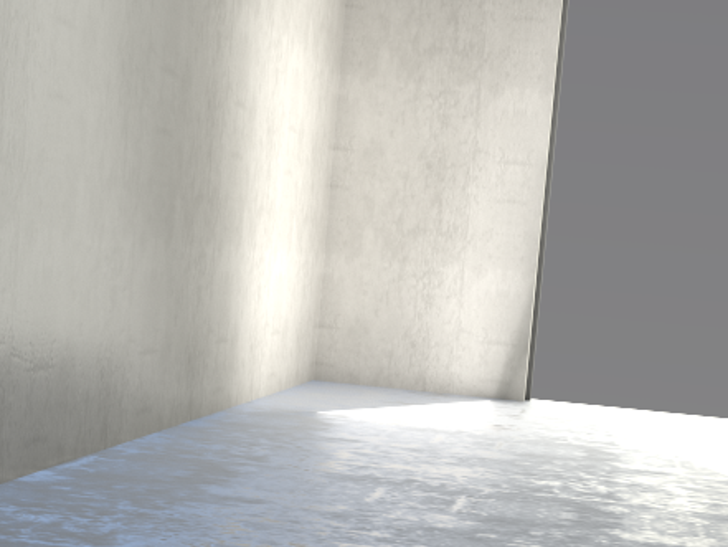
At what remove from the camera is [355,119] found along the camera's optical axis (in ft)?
27.1

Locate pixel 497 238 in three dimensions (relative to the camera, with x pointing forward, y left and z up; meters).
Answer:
(8.13, -0.74, 0.19)

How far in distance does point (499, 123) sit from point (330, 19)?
3.53 ft

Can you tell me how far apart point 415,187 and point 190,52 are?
2.87 m

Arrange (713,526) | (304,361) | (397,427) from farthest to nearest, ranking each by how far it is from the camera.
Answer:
(304,361), (397,427), (713,526)

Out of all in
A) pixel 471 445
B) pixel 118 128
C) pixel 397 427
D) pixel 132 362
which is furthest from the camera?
pixel 397 427

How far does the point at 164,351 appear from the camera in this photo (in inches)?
216

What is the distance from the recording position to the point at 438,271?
818 cm

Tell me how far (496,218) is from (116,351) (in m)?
3.58

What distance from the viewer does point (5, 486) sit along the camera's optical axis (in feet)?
13.3

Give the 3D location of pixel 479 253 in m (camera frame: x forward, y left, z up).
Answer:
(8.15, -0.64, 0.11)

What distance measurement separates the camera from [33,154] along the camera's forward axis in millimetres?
4154

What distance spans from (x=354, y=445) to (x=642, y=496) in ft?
3.98

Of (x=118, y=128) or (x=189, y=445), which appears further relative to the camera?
(x=189, y=445)

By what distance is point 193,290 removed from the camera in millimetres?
5809

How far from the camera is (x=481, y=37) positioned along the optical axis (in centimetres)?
815

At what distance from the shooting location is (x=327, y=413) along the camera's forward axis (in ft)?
21.7

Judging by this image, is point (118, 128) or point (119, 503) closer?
point (119, 503)

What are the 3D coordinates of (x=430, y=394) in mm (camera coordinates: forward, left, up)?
(8058, -366, -667)

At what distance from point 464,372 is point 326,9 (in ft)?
6.91

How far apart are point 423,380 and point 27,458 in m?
4.15

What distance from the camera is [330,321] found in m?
8.29

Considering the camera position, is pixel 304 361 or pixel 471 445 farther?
pixel 304 361
